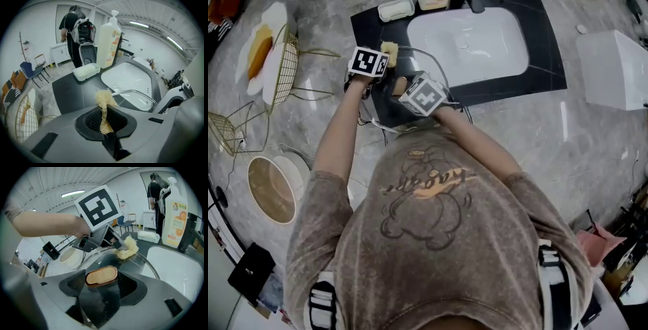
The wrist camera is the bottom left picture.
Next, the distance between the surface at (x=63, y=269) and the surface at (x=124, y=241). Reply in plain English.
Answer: About 2.085 meters.
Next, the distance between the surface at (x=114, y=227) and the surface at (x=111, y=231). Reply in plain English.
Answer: About 3.086 meters.
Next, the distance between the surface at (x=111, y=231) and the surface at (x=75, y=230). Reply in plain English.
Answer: About 0.097 meters.
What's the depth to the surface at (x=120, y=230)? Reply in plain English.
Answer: I'd say 2.211 meters.
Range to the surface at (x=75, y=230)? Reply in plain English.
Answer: Somewhere near 0.122 meters.
